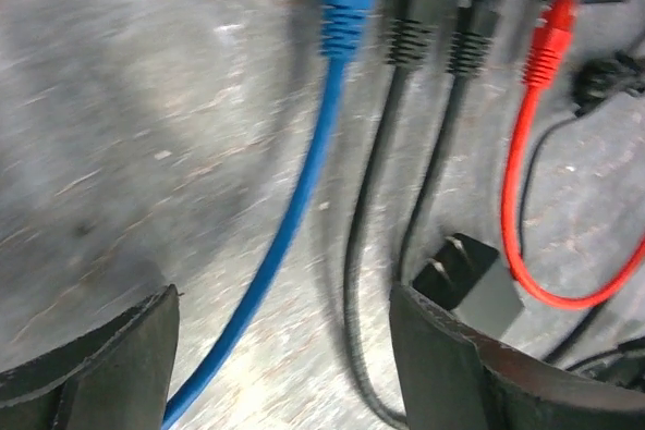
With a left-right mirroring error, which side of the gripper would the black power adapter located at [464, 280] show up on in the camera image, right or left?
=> left
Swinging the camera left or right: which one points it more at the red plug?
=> right
